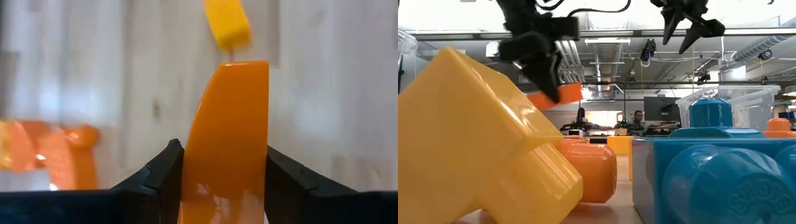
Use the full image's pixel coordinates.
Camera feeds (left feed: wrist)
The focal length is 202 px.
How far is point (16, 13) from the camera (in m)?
0.298
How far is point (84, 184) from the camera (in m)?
0.225
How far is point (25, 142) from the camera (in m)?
0.239
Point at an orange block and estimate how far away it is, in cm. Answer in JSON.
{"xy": [227, 137], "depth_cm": 8.5}
